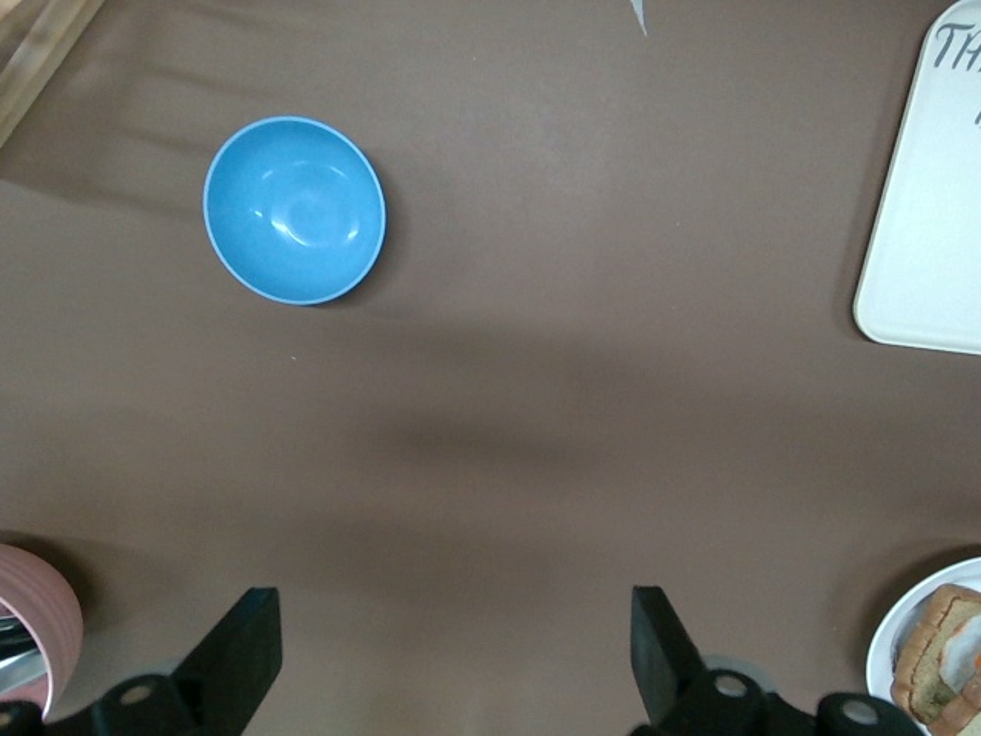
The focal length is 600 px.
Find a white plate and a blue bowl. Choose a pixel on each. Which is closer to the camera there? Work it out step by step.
White plate: at (900, 620), depth ≈ 55.6 cm
Blue bowl: at (295, 203), depth ≈ 47.2 cm
Comparison: 47.2 < 55.6
Answer: blue bowl
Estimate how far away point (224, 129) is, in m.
0.470
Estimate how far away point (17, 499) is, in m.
0.550
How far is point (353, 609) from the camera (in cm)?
57.7
